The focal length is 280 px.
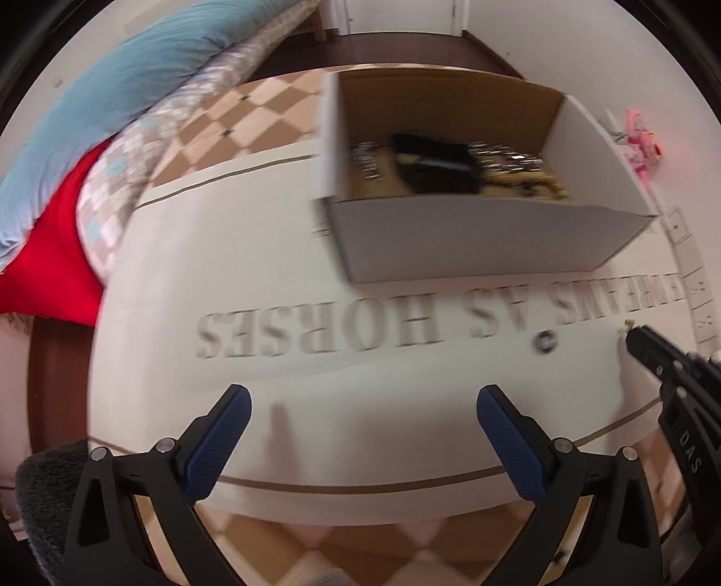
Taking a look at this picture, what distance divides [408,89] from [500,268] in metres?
0.130

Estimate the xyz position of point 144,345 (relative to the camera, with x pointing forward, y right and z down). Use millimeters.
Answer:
(153, -157, 28)

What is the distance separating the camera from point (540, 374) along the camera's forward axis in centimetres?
12.8

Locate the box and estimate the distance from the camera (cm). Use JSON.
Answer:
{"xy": [473, 243], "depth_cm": 11.6}

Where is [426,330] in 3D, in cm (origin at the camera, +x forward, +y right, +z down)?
(14.3, 3.4, 1.3)

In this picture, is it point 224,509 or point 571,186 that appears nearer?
point 224,509

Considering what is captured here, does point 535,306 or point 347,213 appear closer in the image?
point 347,213

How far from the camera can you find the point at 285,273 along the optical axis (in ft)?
0.527

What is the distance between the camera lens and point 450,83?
13.2 centimetres

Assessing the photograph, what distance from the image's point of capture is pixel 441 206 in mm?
91

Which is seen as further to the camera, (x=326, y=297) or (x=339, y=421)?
(x=326, y=297)

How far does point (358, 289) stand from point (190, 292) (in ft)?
0.376

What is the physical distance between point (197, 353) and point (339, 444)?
10.1cm

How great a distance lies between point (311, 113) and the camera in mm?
217

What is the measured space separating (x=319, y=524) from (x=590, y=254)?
0.709 ft

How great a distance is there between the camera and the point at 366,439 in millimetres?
127

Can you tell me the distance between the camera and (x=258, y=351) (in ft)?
0.478

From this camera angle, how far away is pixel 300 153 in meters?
0.196
